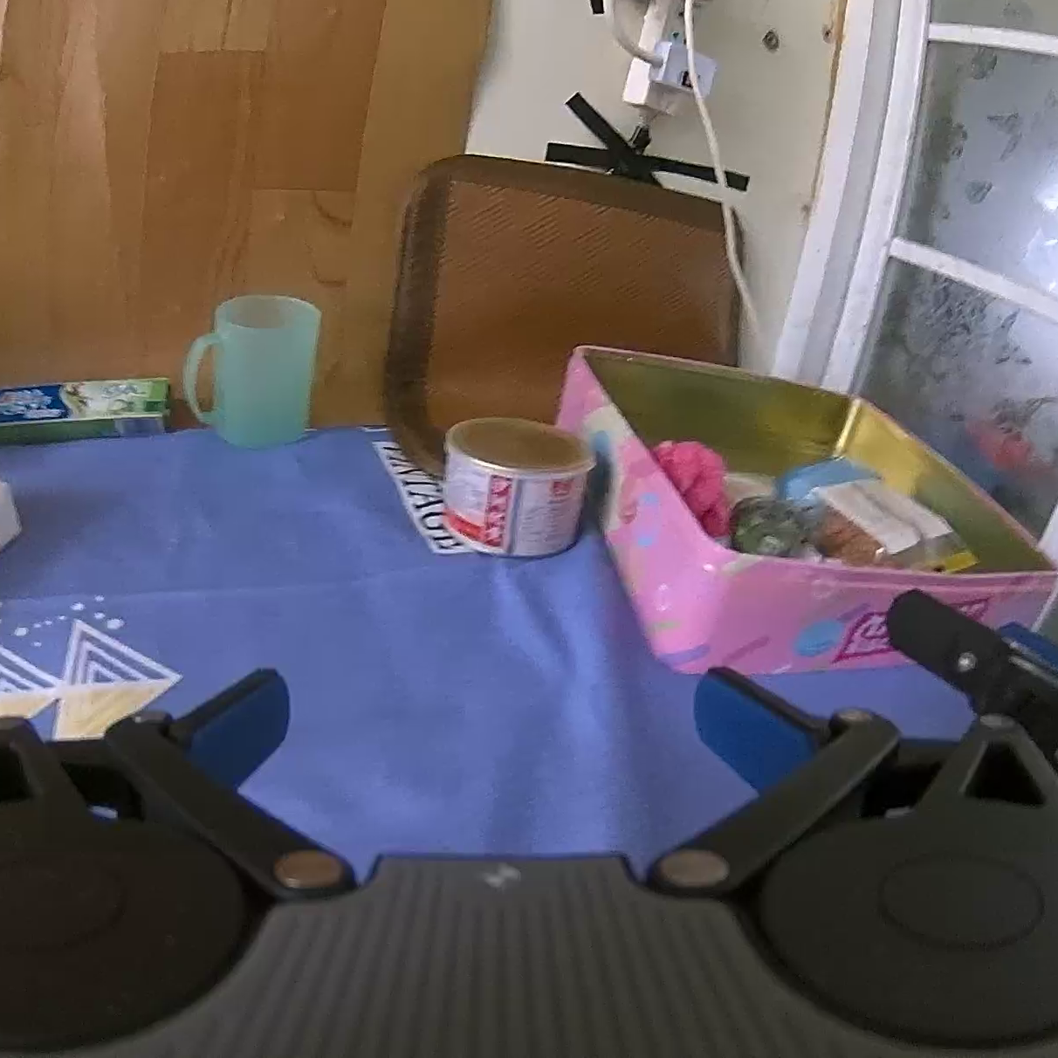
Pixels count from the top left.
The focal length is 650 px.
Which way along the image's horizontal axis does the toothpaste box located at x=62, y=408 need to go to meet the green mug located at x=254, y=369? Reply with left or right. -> right
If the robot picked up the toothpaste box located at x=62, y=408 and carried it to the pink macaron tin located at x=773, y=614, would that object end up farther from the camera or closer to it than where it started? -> closer
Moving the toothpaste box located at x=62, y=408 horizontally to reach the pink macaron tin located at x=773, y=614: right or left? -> right
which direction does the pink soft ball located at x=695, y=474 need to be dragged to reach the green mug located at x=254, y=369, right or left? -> left
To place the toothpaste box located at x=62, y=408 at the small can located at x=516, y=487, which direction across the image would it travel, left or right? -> right
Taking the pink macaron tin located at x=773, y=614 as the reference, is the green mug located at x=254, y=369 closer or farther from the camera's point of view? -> farther
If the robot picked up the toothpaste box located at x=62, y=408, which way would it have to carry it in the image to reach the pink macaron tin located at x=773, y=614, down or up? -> down
